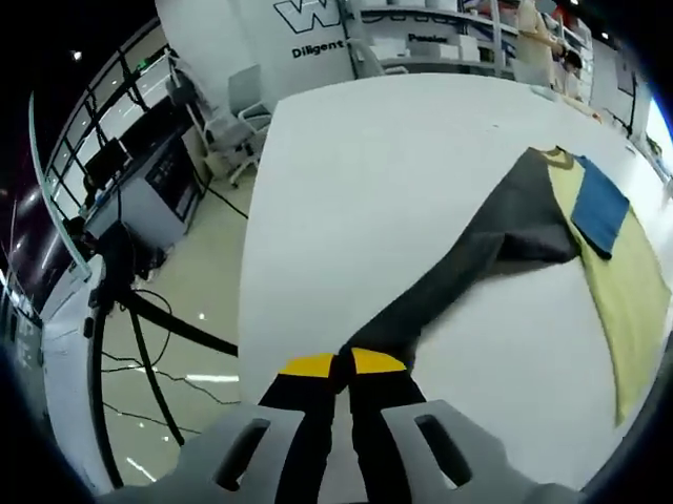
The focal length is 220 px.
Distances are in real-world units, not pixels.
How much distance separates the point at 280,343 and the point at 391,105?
0.53 m

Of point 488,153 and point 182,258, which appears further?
point 182,258

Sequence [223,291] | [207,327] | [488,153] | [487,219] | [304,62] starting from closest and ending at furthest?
1. [487,219]
2. [488,153]
3. [207,327]
4. [223,291]
5. [304,62]

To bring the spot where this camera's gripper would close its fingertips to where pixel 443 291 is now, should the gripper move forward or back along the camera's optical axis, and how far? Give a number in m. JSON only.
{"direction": "forward", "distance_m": 0.027}

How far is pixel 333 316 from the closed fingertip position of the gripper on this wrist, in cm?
6.1

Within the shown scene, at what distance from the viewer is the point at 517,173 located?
0.23m

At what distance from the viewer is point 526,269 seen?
6.42 inches

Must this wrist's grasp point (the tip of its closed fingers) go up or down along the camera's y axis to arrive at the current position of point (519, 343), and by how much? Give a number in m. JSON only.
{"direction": "down", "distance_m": 0.026}

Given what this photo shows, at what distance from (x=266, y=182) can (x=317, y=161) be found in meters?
0.09

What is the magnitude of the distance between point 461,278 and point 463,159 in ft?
0.70

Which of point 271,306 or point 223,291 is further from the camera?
point 223,291

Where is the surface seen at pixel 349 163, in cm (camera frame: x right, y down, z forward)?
(1.2, -13.1, 31.1)

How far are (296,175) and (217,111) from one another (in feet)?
6.75

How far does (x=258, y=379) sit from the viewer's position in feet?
0.53

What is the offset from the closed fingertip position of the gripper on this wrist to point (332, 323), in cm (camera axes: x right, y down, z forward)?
(-0.5, 1.0, 5.6)

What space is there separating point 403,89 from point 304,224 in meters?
0.57

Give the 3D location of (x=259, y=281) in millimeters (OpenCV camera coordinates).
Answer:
(-86, 31, 221)

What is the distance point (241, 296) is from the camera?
215mm

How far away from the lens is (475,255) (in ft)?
0.55

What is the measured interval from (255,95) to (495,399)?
200.8 cm

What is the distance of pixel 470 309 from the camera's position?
0.16 metres

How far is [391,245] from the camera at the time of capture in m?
0.21

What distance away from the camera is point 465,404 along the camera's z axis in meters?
0.12

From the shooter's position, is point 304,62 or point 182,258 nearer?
point 182,258

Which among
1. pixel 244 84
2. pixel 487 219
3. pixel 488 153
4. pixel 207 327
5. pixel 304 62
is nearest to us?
pixel 487 219

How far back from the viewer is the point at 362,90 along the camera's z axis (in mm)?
565

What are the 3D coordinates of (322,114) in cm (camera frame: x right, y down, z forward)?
(-4.7, -33.7, 47.3)
